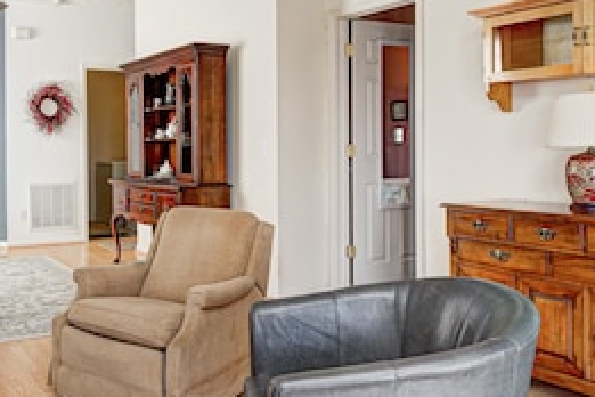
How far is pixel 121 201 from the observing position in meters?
6.48

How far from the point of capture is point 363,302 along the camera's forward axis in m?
2.27

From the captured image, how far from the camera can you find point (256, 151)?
5339 mm

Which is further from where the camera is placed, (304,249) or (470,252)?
(304,249)

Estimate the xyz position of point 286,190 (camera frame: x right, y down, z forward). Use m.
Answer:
(-0.11, -0.07, 5.13)

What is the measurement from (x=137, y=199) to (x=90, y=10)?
2923 mm

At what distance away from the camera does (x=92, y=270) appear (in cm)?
330

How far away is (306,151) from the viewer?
5200 mm

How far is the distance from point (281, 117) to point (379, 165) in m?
0.86

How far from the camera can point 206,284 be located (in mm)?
3268

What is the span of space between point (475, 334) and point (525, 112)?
7.57ft

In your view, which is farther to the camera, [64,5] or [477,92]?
[64,5]

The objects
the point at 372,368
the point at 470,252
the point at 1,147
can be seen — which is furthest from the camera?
the point at 1,147

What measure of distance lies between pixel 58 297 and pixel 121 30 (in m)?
4.00

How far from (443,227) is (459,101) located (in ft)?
2.51

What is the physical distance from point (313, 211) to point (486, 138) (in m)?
1.50

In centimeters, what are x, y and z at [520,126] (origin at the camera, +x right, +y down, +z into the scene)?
(114, -39, 401)

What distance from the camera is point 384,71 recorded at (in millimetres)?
5466

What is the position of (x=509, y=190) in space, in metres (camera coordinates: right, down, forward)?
(1.09, -0.06, 4.09)

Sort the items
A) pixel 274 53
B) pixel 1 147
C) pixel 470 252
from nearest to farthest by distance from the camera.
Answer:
pixel 470 252, pixel 274 53, pixel 1 147

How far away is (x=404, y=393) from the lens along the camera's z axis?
1.62m

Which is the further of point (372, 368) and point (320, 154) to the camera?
point (320, 154)

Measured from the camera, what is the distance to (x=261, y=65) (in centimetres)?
521
